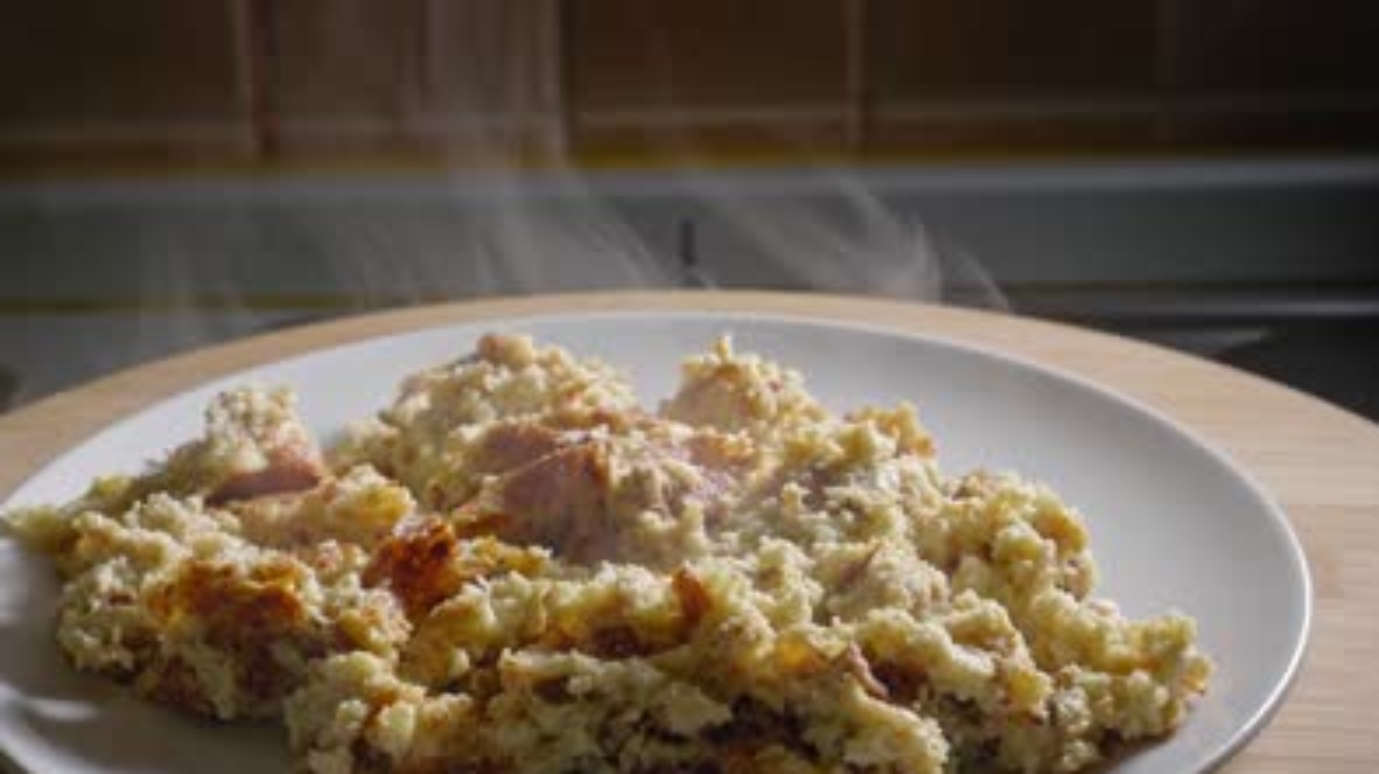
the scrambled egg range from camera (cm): 60
